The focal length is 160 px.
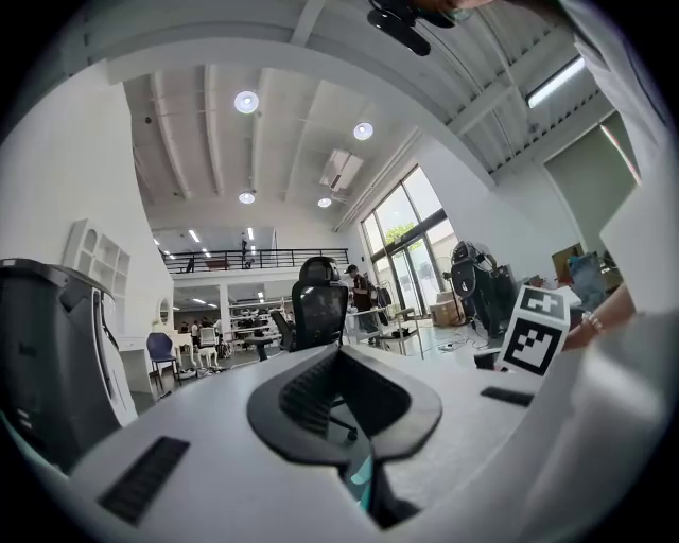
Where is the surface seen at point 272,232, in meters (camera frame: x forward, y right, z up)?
(6.497, -2.806, 1.507)

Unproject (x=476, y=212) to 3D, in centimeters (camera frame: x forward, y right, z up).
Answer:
(272.3, 302.3, 120.2)

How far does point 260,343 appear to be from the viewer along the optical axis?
0.81 metres

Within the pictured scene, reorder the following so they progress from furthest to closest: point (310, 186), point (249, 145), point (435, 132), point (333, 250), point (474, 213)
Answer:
point (333, 250)
point (310, 186)
point (249, 145)
point (474, 213)
point (435, 132)

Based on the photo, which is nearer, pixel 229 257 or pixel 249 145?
pixel 249 145

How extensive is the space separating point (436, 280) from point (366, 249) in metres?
3.17

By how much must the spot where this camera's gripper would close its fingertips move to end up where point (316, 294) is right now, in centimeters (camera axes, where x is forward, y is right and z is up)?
(75.0, -12.2, -9.1)

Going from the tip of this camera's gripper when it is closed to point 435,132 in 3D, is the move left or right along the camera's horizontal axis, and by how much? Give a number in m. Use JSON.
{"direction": "right", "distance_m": 1.070}

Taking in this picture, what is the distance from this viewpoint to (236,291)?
5.66 meters

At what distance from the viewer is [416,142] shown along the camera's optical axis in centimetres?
370.3

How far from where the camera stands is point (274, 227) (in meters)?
6.33

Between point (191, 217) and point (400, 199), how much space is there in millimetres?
7984

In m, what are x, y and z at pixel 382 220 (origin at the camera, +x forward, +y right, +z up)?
(5.875, 1.720, 1.839)

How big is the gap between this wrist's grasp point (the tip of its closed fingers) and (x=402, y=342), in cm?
171.2

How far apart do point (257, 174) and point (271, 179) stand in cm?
58.3

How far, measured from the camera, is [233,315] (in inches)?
201.32

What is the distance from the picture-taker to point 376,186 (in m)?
5.26

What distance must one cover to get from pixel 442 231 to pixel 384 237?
231.2 cm

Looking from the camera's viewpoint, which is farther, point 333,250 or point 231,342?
point 333,250

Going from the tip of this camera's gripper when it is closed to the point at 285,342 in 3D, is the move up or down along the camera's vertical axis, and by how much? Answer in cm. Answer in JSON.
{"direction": "down", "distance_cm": 99.5}

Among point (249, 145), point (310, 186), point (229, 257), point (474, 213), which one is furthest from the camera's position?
point (310, 186)

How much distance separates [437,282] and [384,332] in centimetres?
303.9

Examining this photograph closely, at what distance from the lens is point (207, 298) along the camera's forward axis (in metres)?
5.31

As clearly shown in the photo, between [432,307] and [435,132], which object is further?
[432,307]

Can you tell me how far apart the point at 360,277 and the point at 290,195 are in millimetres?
5386

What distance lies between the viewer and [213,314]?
5516 millimetres

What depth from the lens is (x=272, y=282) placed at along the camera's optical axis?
18.777 feet
